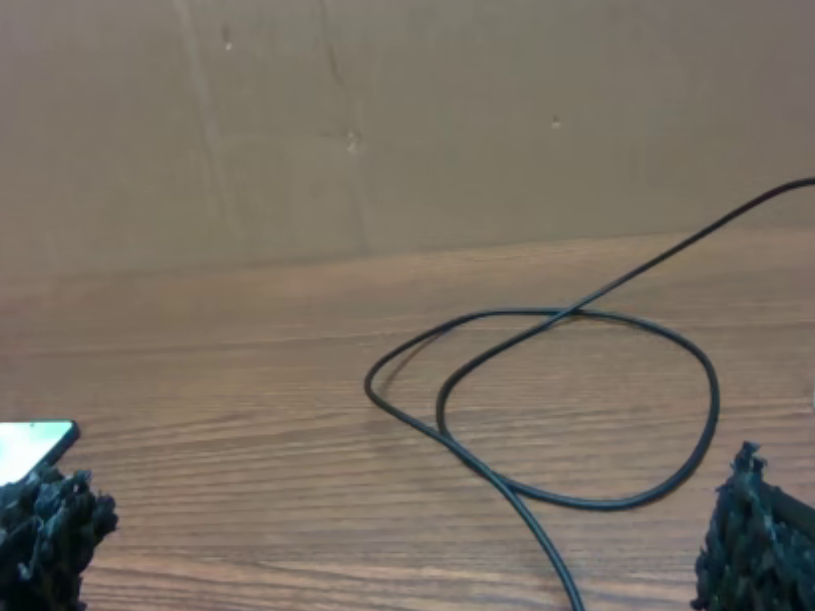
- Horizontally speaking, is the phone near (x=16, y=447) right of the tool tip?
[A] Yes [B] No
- [B]
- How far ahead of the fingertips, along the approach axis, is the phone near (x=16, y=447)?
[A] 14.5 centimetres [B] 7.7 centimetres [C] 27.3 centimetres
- [C]
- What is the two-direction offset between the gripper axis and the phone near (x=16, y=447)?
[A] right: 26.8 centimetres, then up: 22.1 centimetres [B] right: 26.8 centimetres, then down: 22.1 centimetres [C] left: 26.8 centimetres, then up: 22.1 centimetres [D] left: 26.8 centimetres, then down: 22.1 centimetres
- [D]
